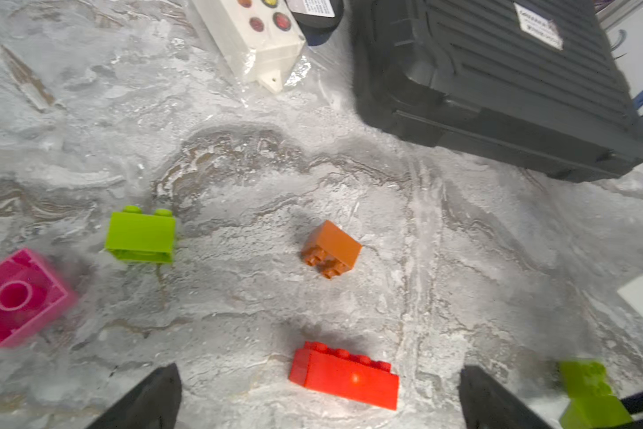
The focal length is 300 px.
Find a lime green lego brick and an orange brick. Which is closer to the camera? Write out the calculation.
Lime green lego brick: at (590, 413), depth ≈ 23.0 cm
Orange brick: at (330, 250), depth ≈ 20.1 cm
Comparison: 20.1 < 23.0
Closer: orange brick
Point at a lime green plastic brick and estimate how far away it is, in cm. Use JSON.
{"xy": [141, 235], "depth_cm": 16.2}
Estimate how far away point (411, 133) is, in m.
0.282
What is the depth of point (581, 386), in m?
0.264
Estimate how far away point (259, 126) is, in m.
0.247
